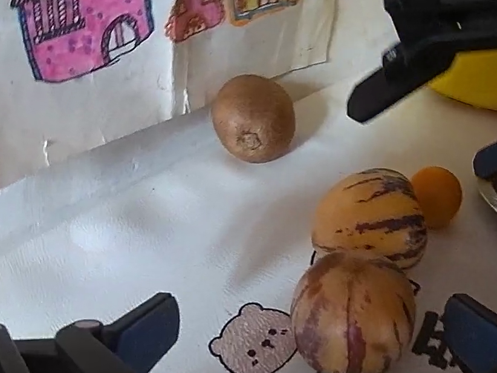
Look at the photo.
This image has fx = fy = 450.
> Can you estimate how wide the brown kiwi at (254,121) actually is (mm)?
52 millimeters
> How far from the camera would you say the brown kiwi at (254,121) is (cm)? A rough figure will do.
26 centimeters
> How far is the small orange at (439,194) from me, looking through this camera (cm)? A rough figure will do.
24 centimeters
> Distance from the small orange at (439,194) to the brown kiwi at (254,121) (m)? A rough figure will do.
0.11 meters
